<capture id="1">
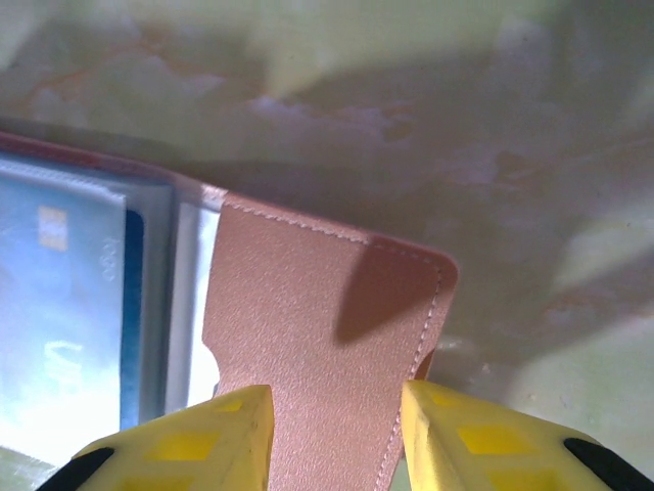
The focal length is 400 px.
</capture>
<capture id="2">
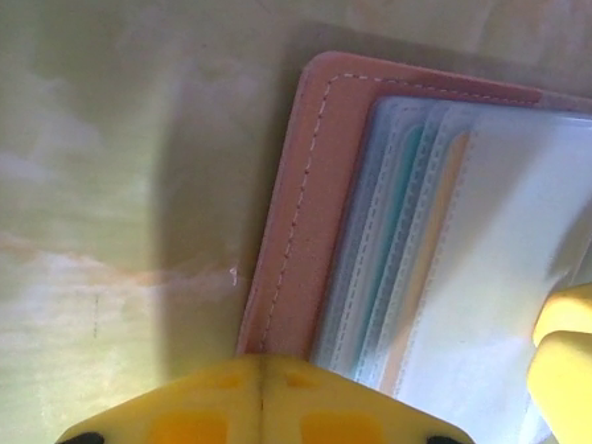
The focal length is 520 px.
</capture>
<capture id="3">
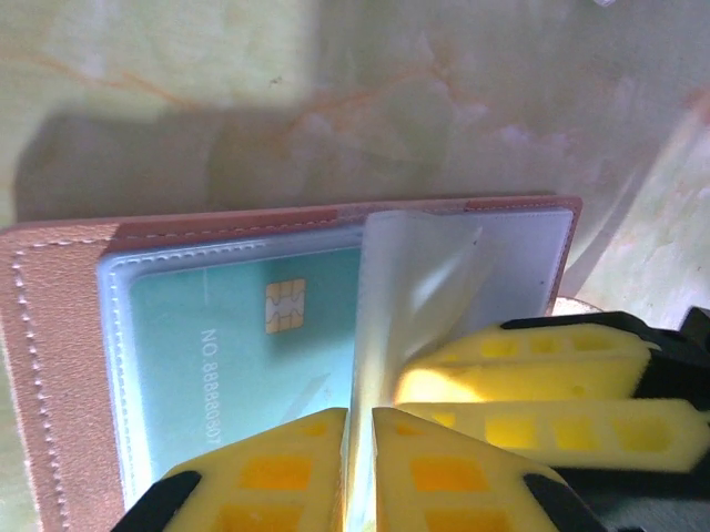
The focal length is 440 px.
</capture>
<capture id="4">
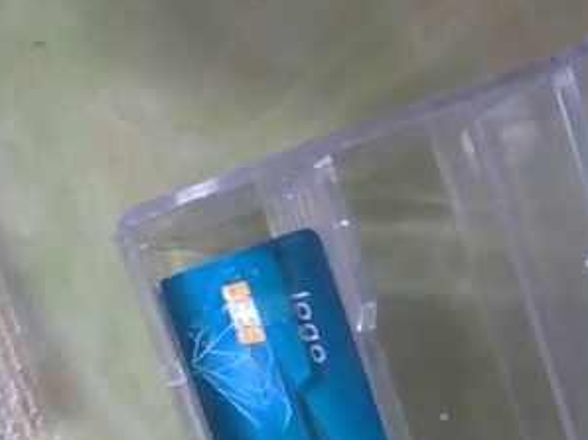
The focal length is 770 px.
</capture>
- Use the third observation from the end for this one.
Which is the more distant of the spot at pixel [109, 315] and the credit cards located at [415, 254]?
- the credit cards located at [415, 254]
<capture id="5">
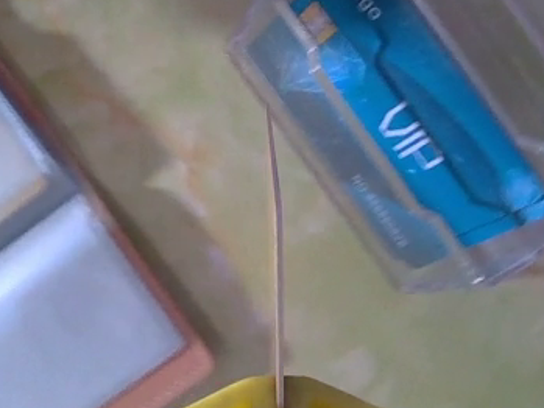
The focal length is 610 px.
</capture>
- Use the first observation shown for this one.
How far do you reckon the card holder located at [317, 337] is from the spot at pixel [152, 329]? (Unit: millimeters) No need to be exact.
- roughly 48 mm
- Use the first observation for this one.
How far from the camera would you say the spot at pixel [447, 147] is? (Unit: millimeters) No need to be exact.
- roughly 98 mm
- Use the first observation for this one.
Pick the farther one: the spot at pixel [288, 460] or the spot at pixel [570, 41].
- the spot at pixel [288, 460]
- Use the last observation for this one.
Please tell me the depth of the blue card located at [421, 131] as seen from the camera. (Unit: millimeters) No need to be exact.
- roughly 167 mm
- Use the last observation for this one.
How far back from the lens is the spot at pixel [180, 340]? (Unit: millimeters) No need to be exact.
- roughly 203 mm
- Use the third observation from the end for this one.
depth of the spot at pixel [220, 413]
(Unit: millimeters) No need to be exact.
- roughly 94 mm
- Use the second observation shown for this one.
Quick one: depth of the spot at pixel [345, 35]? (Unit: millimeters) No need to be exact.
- roughly 81 mm
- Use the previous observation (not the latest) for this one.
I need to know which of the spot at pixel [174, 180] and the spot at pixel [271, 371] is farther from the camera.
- the spot at pixel [174, 180]
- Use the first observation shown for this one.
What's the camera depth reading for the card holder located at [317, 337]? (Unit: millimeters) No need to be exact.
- roughly 112 mm
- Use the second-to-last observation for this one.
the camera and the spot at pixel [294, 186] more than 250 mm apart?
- nope
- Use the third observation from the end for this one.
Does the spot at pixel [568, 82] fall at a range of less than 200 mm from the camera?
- yep
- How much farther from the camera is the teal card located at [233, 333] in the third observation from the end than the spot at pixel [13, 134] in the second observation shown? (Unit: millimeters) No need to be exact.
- 30 mm
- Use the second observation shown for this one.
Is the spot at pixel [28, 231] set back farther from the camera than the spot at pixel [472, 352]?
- nope
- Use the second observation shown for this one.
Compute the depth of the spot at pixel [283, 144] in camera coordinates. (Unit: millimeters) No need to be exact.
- roughly 82 mm
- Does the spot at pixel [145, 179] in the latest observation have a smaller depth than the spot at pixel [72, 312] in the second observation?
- nope
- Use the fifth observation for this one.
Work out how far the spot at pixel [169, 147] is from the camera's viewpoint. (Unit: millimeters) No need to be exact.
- roughly 208 mm
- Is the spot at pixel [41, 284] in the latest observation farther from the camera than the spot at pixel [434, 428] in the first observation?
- yep
